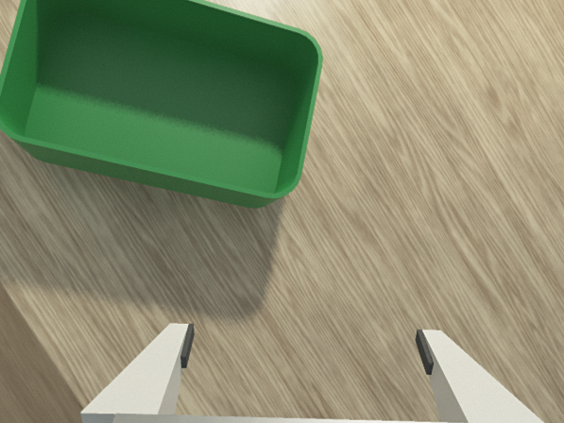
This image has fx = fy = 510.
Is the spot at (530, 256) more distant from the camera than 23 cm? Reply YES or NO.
YES

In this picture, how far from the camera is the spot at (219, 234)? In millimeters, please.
Depth: 487 mm.

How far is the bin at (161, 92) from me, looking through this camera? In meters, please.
0.484 m or so.

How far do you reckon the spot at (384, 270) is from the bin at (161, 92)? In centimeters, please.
Roughly 28.1 cm in a straight line.

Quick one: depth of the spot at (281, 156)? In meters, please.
It's about 0.506 m away.

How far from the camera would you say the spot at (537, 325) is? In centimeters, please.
55.8 cm or so.

